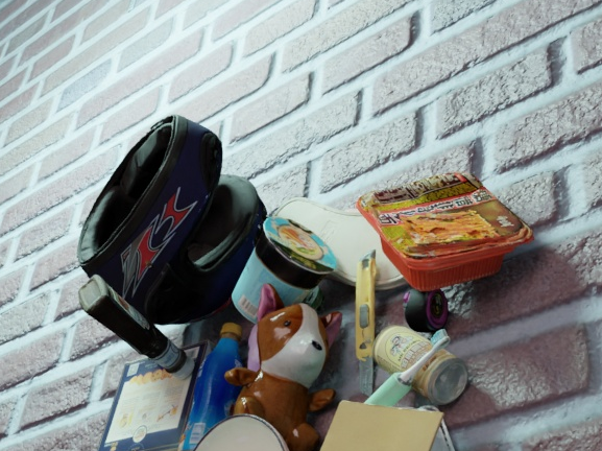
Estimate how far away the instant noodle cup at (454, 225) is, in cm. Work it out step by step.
Opposite edges: (357, 202), (532, 238)
True span ≈ 21.5 cm
Span in pixels = √((532 - 357)² + (238 - 202)²) = 179 px
Focal length ≈ 960 px
Depth = focal length × true span / span in pixels = 960 × 21.5 / 179 = 115.3 cm
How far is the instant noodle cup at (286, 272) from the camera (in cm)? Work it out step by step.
Opposite edges: (300, 224), (253, 322)
True span ≈ 14.5 cm
Span in pixels = √((300 - 253)² + (322 - 224)²) = 109 px
Depth = focal length × true span / span in pixels = 960 × 14.5 / 109 = 127.7 cm
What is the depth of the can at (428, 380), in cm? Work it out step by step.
Opposite edges: (378, 333), (463, 393)
True span ≈ 12.1 cm
Span in pixels = √((463 - 378)² + (393 - 333)²) = 104 px
Depth = focal length × true span / span in pixels = 960 × 12.1 / 104 = 111.7 cm
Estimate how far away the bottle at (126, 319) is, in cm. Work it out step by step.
Opposite edges: (83, 285), (184, 375)
True span ≈ 18.5 cm
Span in pixels = √((184 - 83)² + (375 - 285)²) = 135 px
Depth = focal length × true span / span in pixels = 960 × 18.5 / 135 = 131.6 cm
